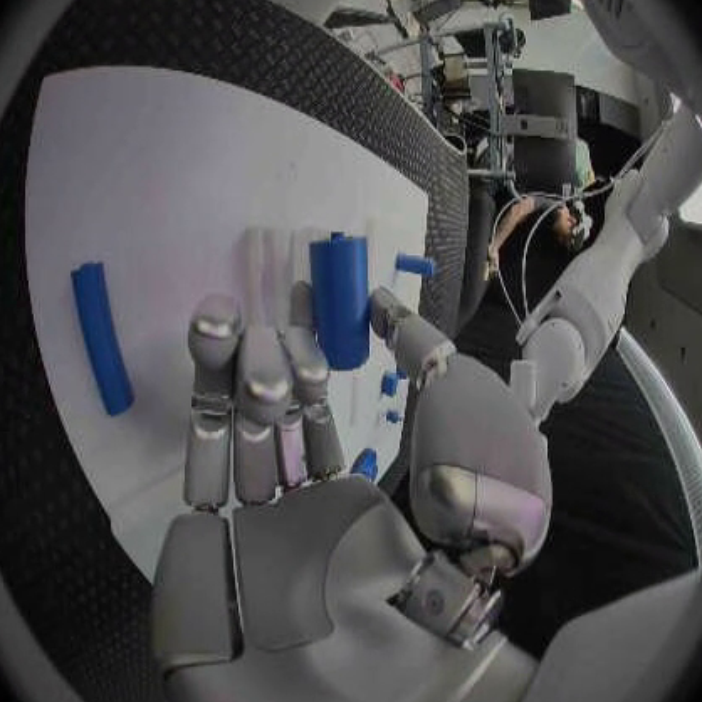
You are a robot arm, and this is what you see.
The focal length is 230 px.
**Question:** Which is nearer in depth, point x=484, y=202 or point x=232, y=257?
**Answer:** point x=232, y=257

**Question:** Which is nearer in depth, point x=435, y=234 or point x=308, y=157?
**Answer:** point x=308, y=157

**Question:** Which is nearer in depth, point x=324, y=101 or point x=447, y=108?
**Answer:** point x=324, y=101

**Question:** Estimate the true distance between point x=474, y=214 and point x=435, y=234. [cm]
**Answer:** 100.5

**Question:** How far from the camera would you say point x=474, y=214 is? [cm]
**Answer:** 106.0

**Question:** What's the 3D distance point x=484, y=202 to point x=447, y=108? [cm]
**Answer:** 45.4

